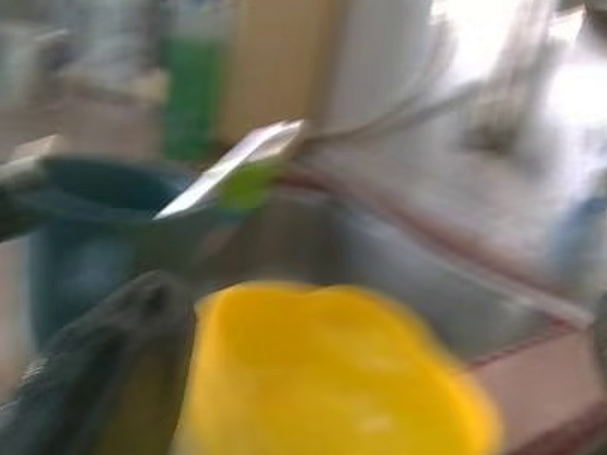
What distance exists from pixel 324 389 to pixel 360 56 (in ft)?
2.195

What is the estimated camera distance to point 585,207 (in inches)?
21.12

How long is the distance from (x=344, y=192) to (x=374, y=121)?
4.89 inches

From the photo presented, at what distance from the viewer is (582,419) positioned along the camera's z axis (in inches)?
14.07

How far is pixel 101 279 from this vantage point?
9.16 inches

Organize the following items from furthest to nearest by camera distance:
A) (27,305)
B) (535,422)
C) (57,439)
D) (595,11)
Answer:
(595,11) → (535,422) → (27,305) → (57,439)

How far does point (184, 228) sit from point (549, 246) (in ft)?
1.370

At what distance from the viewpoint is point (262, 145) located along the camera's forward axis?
0.262 m

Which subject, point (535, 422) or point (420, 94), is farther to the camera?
point (420, 94)

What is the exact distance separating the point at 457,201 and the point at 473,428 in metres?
0.534

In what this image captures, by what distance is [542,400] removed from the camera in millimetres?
368

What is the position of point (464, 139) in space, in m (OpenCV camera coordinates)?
(0.170, -0.092, 0.632)

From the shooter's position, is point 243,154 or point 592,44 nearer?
point 243,154

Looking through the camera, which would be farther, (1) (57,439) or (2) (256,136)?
(2) (256,136)

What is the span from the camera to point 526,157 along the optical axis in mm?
652

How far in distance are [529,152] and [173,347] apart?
63.1 cm

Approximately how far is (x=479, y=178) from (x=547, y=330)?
25.7cm

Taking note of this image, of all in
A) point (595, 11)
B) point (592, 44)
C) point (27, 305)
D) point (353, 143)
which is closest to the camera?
point (27, 305)

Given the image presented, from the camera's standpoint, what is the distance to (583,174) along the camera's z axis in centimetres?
60.5

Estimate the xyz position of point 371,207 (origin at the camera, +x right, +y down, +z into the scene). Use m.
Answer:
(0.082, -0.024, 0.726)

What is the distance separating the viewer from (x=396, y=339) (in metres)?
0.259

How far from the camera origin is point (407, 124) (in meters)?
0.776

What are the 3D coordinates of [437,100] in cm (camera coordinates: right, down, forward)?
(16.5, -15.5, 74.1)
